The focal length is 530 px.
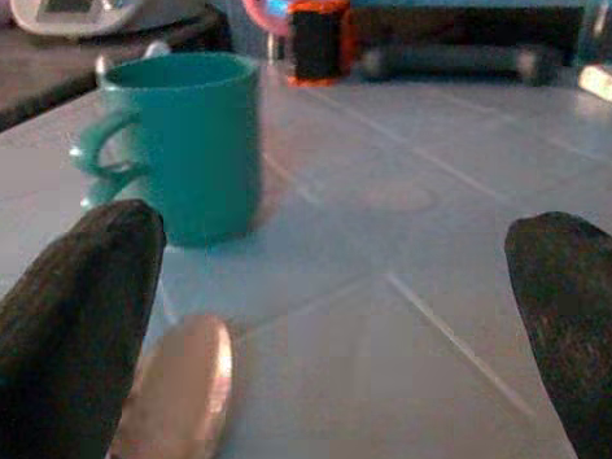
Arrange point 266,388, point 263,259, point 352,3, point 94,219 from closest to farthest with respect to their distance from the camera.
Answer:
point 94,219
point 266,388
point 263,259
point 352,3

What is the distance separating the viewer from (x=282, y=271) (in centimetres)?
26.4

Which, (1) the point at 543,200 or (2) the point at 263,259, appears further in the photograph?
(1) the point at 543,200

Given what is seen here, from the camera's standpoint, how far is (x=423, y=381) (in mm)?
203

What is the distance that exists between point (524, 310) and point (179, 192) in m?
0.19

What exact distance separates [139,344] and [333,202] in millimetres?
243

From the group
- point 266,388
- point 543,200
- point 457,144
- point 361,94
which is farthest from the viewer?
point 361,94

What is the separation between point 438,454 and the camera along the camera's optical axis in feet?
0.58

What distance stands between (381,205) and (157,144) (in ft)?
0.47

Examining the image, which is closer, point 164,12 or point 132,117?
point 132,117

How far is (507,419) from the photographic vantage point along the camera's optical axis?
7.38 inches

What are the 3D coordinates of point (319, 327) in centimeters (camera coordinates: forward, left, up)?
(22.9, -0.6, -4.2)

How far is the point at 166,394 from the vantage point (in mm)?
177

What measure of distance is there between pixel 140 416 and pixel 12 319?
0.407 ft

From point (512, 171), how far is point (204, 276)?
0.731 ft

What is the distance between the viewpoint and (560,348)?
8.6cm

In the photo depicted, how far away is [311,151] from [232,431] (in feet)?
0.83

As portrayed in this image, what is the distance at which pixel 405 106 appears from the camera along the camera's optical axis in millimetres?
485

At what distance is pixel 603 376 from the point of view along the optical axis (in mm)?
75

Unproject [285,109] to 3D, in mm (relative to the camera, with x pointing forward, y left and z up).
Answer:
(492, 19, 114)

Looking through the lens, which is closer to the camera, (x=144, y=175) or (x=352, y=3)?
(x=144, y=175)

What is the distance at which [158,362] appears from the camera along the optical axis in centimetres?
18.5

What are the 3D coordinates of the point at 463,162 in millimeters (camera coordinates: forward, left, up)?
(373, -111, 47)
